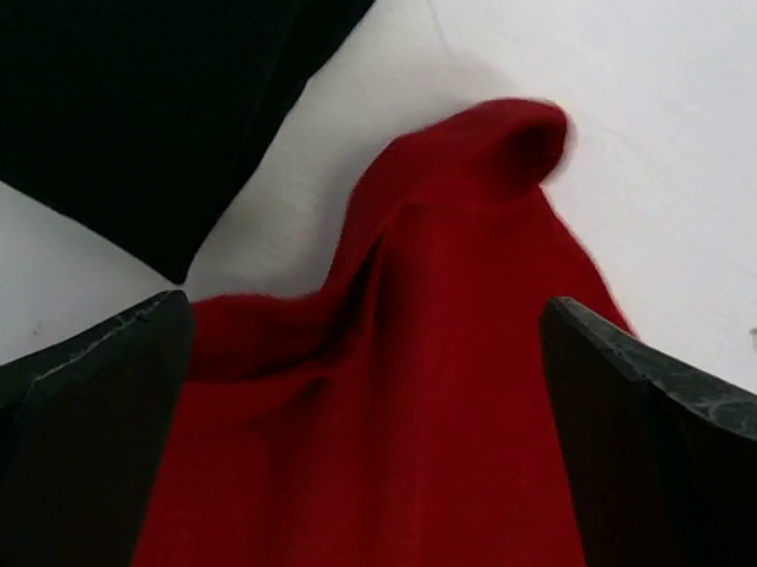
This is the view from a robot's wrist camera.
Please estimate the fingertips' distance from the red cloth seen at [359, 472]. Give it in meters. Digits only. 0.096
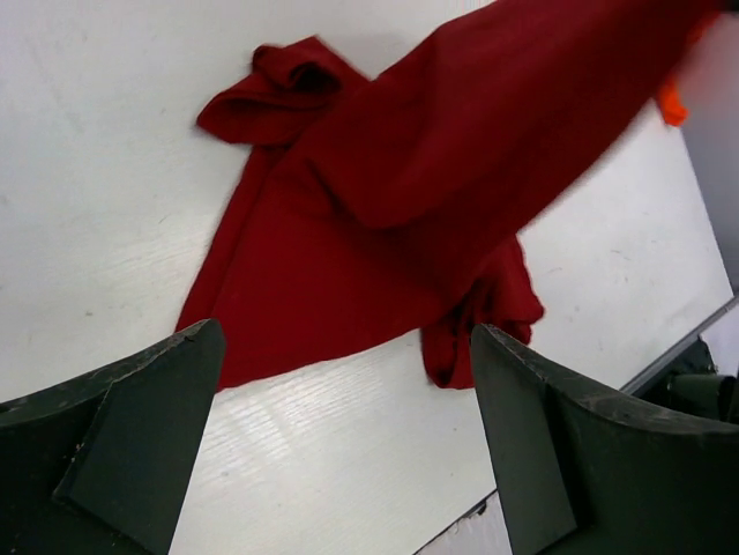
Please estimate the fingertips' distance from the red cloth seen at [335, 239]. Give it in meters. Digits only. 0.197
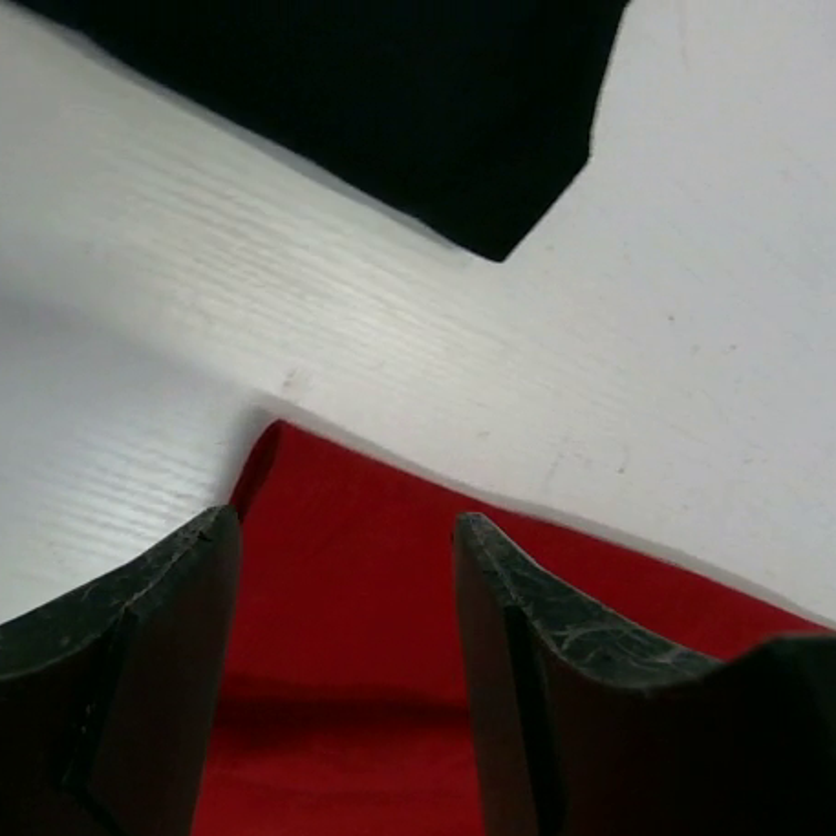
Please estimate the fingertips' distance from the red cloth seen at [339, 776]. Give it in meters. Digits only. 0.164
